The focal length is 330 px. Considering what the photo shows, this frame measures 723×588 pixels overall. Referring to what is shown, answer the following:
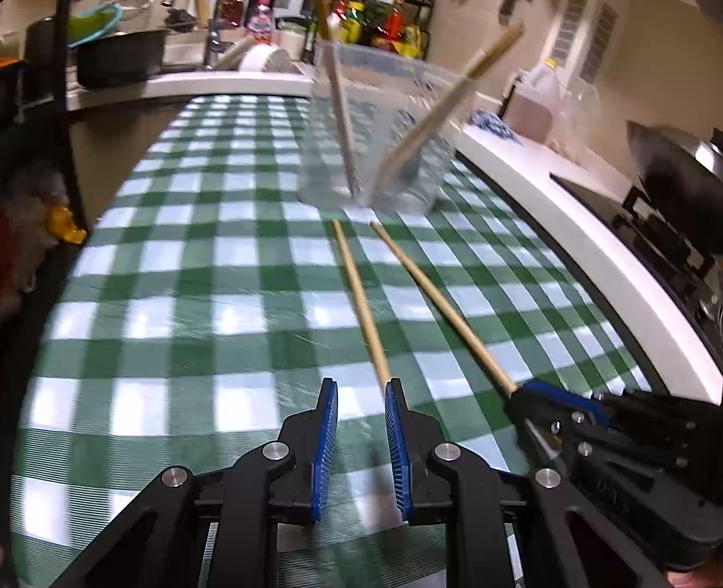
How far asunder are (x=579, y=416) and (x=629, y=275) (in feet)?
0.770

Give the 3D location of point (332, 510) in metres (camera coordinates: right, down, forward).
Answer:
(-0.013, 0.096, 0.125)

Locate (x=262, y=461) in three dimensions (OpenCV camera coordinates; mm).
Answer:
(-25, 41, 72)

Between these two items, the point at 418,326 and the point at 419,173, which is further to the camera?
the point at 419,173

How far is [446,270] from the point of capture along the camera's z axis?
0.277 m

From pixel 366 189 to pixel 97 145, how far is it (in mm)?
707

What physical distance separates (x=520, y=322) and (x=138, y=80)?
798mm

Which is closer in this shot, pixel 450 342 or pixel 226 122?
pixel 450 342

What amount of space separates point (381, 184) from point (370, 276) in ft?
0.377

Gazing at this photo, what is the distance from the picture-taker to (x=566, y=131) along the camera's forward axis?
0.703m

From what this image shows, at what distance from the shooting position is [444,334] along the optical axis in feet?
0.724

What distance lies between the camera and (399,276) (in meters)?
0.254

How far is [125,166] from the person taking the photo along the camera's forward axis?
60.3cm

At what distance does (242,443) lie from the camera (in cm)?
13.8

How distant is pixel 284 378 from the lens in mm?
170

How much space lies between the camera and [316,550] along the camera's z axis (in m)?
0.109

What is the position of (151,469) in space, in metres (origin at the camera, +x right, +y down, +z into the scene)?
(-0.097, 0.080, 0.114)

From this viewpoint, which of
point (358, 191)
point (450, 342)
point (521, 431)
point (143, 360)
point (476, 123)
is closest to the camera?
point (143, 360)

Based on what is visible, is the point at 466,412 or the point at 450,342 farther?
the point at 450,342

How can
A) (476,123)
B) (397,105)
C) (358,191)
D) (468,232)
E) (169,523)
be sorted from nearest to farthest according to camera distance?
(169,523)
(397,105)
(358,191)
(468,232)
(476,123)

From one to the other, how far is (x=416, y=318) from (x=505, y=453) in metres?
0.108

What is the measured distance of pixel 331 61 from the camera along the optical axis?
8.54 inches

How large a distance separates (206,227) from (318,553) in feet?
0.793
